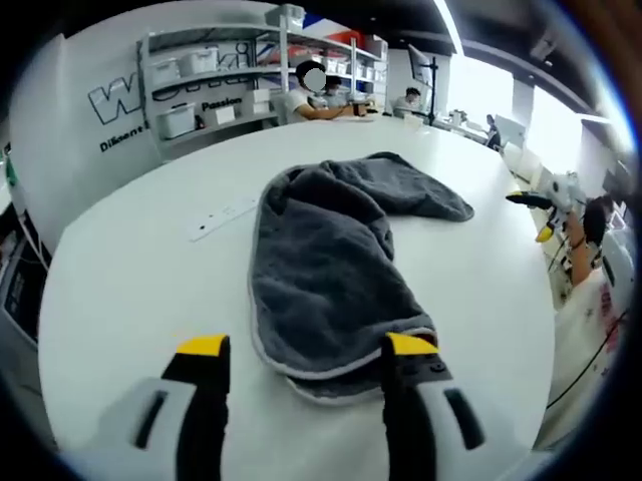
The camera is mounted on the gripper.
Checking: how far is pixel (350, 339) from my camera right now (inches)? 6.7 in
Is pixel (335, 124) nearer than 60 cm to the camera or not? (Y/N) N
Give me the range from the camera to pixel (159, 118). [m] 1.375 m
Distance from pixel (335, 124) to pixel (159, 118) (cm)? 173.9 cm
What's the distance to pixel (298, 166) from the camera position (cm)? 36.8 cm
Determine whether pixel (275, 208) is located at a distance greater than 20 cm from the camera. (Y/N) Y
